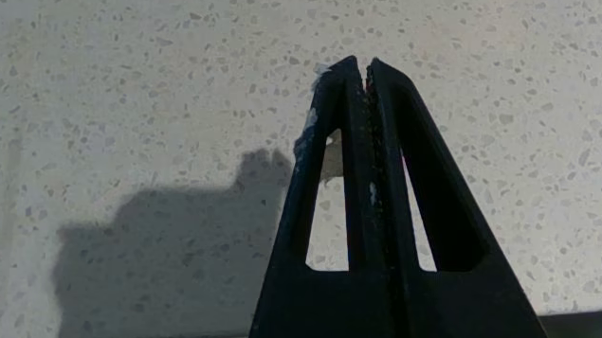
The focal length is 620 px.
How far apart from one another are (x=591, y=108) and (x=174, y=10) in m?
0.176

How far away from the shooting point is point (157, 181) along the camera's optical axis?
0.786ft

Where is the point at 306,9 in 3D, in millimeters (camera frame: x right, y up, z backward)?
(3, 68, -257)

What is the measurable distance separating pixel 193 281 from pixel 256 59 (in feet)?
0.298

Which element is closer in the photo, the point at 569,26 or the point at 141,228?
the point at 141,228

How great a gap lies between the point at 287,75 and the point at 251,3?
1.43 inches

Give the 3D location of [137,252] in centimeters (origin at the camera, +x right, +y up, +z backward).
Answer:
(-6.0, -3.0, -23.3)

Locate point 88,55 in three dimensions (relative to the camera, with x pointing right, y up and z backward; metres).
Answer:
(-0.087, 0.047, -0.252)

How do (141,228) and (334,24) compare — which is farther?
(334,24)

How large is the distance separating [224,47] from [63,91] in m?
0.067

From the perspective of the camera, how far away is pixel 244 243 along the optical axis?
0.234 meters

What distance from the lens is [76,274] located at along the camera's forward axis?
231 millimetres

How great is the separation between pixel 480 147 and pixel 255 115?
0.294ft

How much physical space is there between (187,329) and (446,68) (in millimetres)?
142

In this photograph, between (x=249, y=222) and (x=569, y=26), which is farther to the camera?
(x=569, y=26)

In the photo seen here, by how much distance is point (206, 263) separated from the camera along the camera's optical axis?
0.233 m

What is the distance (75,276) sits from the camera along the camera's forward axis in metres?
0.231

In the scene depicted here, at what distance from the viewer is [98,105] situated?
24.6cm

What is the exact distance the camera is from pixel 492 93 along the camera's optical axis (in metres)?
0.249

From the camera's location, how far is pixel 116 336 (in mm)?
226

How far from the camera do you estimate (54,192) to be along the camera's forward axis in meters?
0.238
